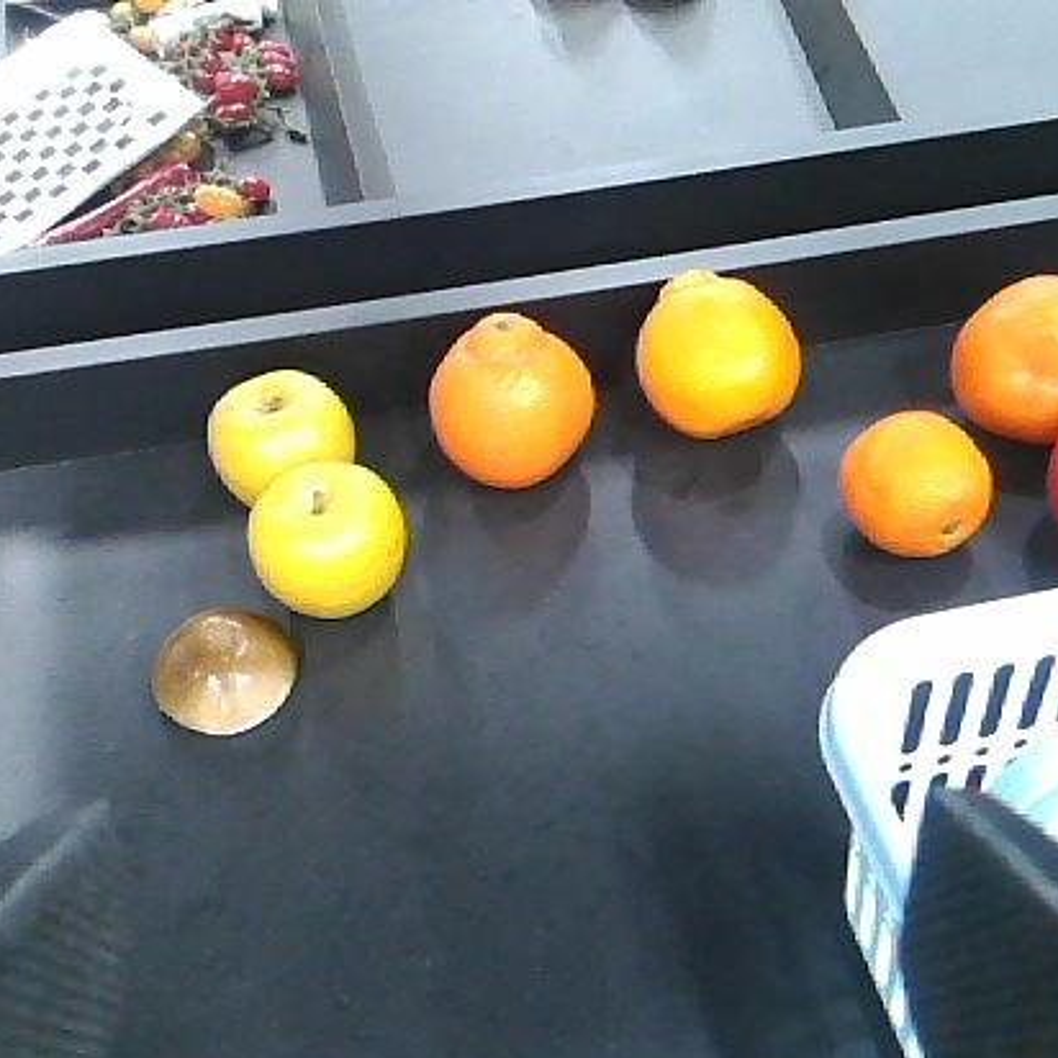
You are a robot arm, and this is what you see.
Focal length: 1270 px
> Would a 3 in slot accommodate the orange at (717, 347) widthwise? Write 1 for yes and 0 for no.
0
